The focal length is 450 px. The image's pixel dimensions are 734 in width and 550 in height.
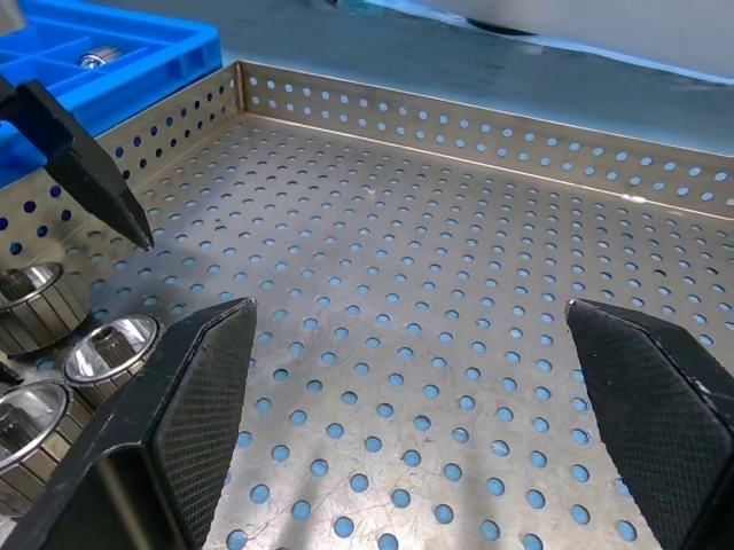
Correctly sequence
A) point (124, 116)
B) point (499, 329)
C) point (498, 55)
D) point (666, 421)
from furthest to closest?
1. point (498, 55)
2. point (124, 116)
3. point (499, 329)
4. point (666, 421)

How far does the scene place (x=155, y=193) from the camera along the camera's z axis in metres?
0.271

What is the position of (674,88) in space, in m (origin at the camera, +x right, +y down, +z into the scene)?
(0.310, -0.190, 0.449)

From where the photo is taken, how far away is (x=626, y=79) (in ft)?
1.517

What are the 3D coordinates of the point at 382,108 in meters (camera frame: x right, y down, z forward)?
(0.013, -0.122, 0.325)

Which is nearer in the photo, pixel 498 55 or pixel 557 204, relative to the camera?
pixel 557 204

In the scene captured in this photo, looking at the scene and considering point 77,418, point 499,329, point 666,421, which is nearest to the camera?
point 666,421

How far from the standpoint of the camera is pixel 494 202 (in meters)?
0.287

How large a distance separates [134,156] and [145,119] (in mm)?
23

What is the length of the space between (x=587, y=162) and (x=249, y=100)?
25.2 cm

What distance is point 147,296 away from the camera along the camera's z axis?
0.212 meters

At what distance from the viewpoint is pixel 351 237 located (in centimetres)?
25.0

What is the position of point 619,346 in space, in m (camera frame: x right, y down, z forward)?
(0.047, 0.013, 0.083)

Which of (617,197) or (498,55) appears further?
(498,55)

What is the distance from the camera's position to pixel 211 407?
74mm

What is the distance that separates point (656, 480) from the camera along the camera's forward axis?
0.233 feet

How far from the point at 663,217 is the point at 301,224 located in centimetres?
22.9

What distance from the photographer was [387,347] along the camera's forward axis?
0.198 metres

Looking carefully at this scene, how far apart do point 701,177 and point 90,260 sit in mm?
368

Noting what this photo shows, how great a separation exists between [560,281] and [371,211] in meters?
0.112

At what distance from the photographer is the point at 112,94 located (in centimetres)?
24.9

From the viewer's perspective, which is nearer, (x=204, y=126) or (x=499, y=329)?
(x=499, y=329)

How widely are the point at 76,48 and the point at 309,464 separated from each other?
1.182 feet
